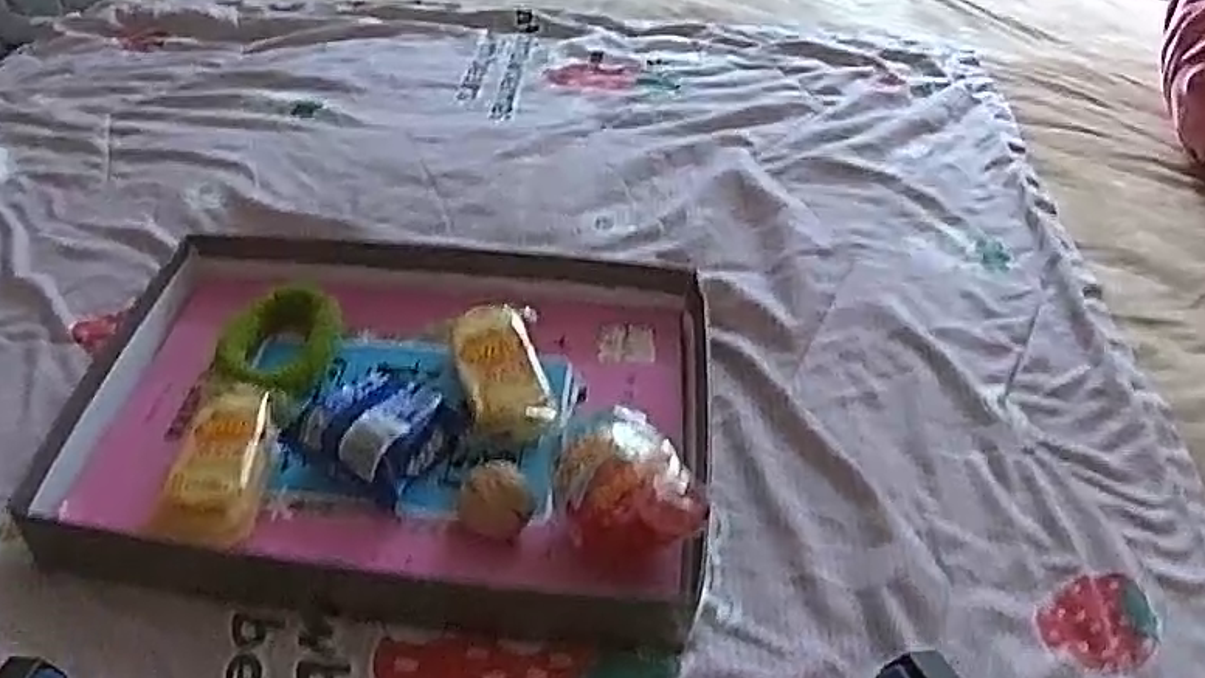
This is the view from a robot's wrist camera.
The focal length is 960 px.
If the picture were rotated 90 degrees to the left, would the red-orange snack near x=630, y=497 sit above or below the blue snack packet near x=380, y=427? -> above
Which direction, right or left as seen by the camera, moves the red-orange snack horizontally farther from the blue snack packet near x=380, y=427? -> right
